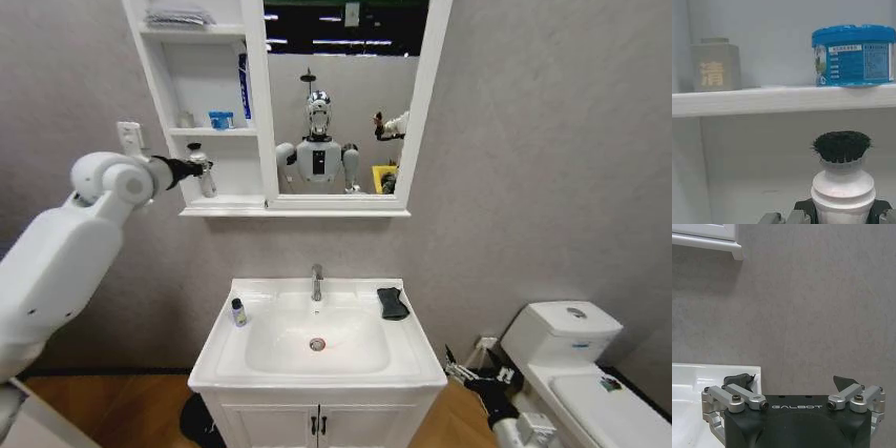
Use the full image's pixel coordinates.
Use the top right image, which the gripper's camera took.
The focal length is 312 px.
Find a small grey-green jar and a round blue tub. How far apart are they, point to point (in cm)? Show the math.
Small grey-green jar: pixel (715, 63), depth ≈ 26.1 cm
Round blue tub: pixel (855, 56), depth ≈ 22.8 cm
Offset in the image plane ≈ 11.4 cm
Depth offset = 26.1 - 22.8 = 3.3 cm
Total distance = √(offset in the image plane² + depth offset²) = √(11.4² + 3.3²) = 11.9 cm
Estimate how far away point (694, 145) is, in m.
0.292
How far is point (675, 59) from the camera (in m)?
0.255
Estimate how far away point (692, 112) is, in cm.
23.0
